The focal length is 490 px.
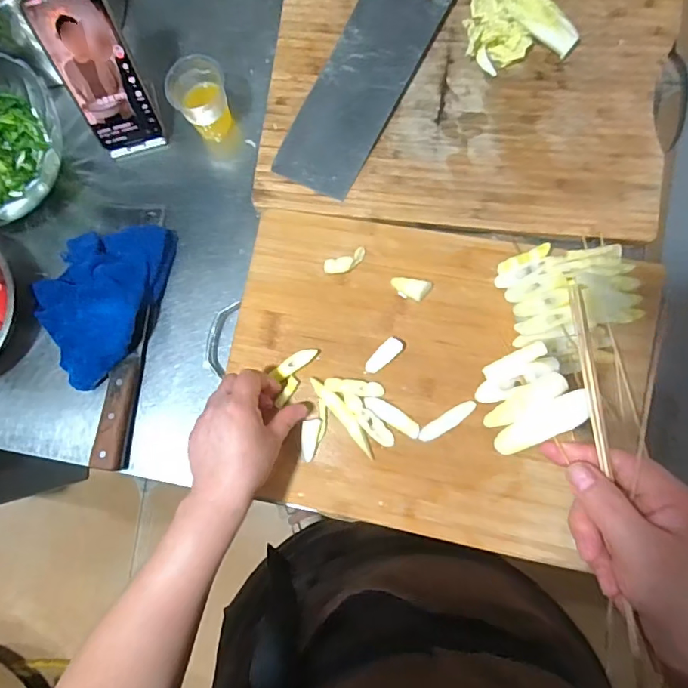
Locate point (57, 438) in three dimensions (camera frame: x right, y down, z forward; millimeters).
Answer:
(-316, 104, 515)

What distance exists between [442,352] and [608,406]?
157mm

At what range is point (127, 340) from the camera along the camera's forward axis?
1.652ft

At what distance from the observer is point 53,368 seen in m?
0.53

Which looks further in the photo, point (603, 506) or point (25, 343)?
point (25, 343)

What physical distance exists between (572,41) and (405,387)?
1.242 ft

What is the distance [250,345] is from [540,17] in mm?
427

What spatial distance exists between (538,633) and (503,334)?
0.25 metres

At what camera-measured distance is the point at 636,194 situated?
0.51 metres

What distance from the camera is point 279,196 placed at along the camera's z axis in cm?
53.5

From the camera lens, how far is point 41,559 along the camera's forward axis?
143.3 centimetres

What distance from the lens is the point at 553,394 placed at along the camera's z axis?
0.32 m

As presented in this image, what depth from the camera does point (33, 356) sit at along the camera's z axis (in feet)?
1.77

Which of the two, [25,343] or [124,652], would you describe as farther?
[25,343]

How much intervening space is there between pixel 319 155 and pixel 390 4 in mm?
172

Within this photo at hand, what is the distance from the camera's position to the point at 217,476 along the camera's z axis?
38.0 cm

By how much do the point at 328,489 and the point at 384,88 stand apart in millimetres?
416

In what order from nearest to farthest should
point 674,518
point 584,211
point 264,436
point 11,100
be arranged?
point 674,518, point 264,436, point 584,211, point 11,100

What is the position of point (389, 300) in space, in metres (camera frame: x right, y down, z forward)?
(0.044, -0.042, 0.508)

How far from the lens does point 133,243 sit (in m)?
0.53

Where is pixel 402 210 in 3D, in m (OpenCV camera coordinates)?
(0.058, -0.136, 0.530)

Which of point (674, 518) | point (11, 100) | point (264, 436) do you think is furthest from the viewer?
point (11, 100)

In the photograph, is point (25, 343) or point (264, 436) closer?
point (264, 436)
